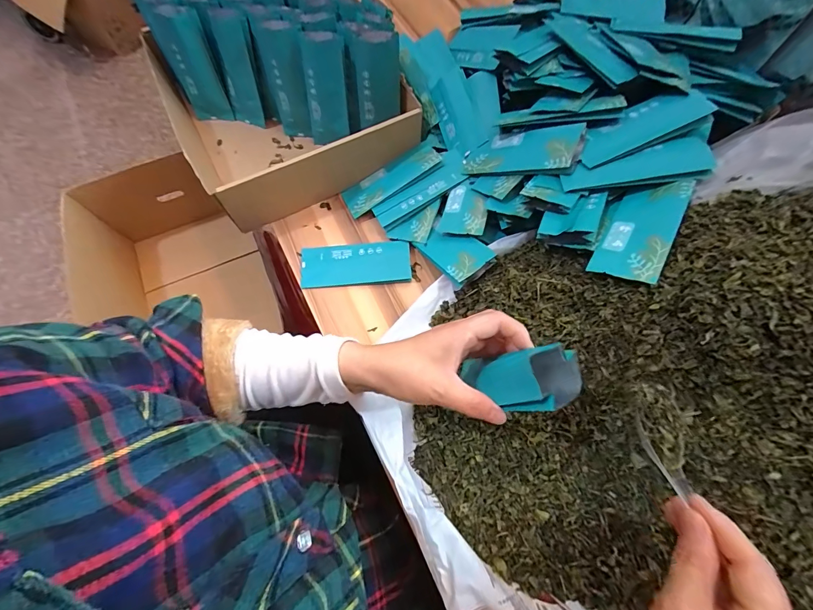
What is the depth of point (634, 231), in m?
0.340
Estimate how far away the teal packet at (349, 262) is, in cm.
45.1
